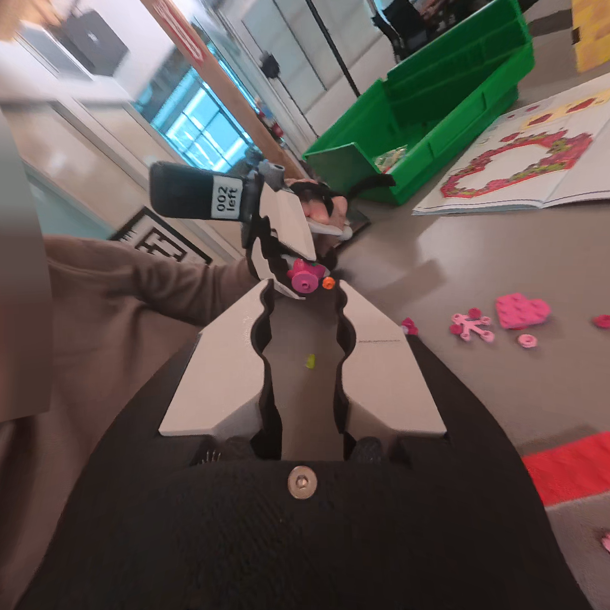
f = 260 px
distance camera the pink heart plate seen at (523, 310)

Around 0.154 m.

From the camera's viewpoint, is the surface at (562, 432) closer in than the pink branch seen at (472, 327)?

Yep.

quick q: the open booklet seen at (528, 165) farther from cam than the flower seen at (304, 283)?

Yep.

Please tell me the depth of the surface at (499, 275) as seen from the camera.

Around 0.185 m.

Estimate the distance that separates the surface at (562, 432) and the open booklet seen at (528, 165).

Around 0.232 m.

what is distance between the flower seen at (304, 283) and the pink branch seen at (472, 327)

Around 0.117 m.

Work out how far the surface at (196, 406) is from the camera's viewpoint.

Around 0.069 m.

